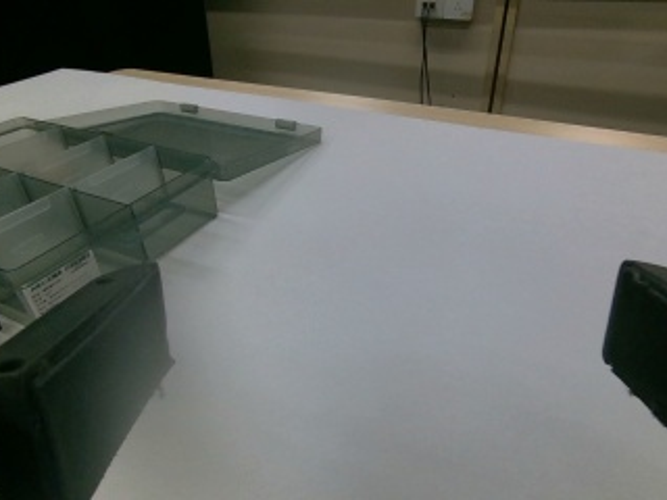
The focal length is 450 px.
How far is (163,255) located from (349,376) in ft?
0.457

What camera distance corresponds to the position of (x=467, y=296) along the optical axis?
23.1cm

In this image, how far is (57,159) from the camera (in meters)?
0.296

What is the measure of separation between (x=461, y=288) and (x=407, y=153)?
0.562 feet

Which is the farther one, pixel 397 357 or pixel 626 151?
pixel 626 151

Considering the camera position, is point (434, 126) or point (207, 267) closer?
point (207, 267)

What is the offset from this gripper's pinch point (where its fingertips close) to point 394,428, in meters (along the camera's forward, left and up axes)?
(0.060, -0.012, -0.062)

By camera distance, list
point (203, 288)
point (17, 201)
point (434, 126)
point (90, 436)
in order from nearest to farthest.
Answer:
point (90, 436) < point (203, 288) < point (17, 201) < point (434, 126)

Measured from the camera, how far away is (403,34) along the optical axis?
147.9cm

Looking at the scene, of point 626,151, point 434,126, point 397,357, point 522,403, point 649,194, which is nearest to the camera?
point 522,403

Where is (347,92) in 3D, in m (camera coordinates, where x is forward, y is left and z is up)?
(1.663, -0.050, 0.579)

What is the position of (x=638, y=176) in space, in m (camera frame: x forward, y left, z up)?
(0.327, -0.225, 0.055)

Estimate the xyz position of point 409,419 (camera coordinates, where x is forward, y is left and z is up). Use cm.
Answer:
(17.5, -3.0, -6.6)

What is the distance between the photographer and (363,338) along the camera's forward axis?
0.689 ft

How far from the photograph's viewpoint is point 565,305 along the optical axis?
0.222 metres

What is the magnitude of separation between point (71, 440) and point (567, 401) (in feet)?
0.578

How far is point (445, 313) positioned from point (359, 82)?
153.9cm

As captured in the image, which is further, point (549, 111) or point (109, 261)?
point (549, 111)

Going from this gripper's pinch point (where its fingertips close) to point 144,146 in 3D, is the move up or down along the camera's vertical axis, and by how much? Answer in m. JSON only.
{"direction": "up", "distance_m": 0.075}

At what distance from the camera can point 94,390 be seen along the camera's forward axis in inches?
2.72

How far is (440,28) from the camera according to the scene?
56.19 inches

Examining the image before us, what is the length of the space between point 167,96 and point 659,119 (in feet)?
4.672

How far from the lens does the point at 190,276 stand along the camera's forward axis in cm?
25.4

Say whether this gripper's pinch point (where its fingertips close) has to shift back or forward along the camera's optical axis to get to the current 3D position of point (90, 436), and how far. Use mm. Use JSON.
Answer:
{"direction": "back", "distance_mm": 44}

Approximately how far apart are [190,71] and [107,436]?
58.71 inches

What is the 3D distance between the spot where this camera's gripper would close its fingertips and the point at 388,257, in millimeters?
150

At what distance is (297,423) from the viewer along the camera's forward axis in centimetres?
17.6
